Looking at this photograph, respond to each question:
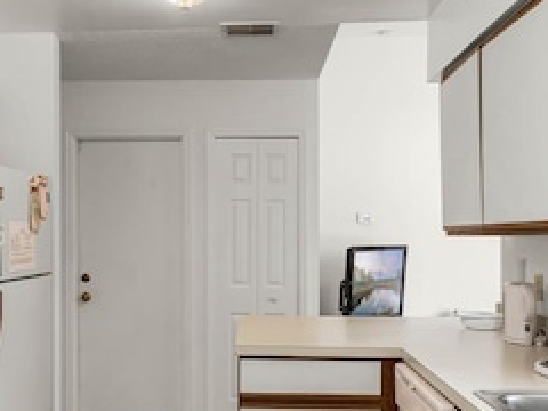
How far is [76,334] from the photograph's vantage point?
4.64 metres

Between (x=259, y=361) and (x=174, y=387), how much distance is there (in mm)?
2232

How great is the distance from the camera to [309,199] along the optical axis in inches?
183

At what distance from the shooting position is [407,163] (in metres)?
5.96

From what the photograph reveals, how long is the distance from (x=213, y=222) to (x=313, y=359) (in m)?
2.16

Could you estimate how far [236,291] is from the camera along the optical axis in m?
4.65

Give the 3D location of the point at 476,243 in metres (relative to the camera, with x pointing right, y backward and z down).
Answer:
(1.73, -5.94, 0.34)

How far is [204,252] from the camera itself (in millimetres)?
4639

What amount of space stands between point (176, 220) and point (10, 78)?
1.61m

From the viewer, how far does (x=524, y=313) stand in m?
2.68

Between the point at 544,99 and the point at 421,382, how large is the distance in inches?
38.6

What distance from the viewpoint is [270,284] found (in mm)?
4655

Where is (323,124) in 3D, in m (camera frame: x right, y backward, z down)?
(0.41, -5.99, -0.70)

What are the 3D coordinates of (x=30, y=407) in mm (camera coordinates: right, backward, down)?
(-1155, -3072, 959)

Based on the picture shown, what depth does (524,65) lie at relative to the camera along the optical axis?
220 cm

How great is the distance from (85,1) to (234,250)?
2.13 m

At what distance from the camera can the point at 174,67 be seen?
14.3ft

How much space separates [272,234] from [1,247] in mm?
2209
